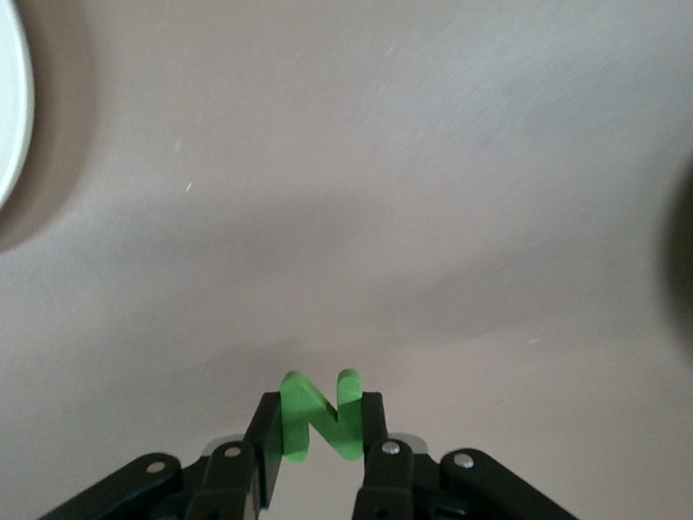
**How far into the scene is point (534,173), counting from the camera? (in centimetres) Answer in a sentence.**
In this image, the depth of point (534,173) is roughly 21.6 cm.

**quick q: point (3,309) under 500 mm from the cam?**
yes

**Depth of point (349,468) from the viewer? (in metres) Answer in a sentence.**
From the lens, point (349,468) is about 0.250 m away.

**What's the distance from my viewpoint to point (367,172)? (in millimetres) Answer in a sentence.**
Along the camera's viewing axis, point (367,172) is 214 mm out.

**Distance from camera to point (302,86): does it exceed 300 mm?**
no

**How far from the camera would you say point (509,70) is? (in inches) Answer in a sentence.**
Point (509,70) is at a depth of 8.1 in.

